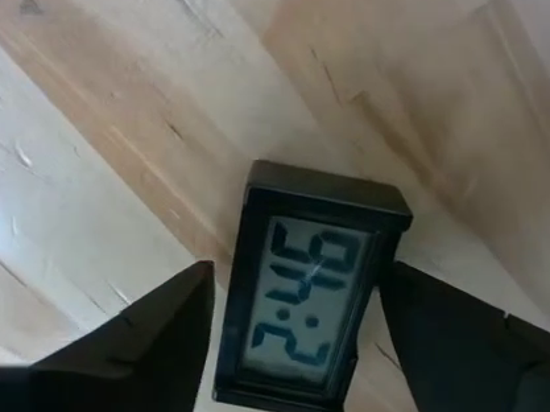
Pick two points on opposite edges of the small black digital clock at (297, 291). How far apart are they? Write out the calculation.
Actual size ≈ 3.0 cm
Edge pixels: (231, 279), (366, 304)
Size in pixels = √((366 − 231)² + (304 − 279)²) = 137 px
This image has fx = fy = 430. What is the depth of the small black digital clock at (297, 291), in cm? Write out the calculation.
Distance = focal length × actual size ÷ size in pixels = 430 × 3.0 ÷ 137 = 9.4 cm
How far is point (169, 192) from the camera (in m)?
0.099
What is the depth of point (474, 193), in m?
0.094
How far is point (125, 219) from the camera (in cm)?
10.3
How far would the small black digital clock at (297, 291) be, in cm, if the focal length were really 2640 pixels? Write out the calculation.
Distance = focal length × actual size ÷ size in pixels = 2640 × 3.0 ÷ 137 = 57.8 cm
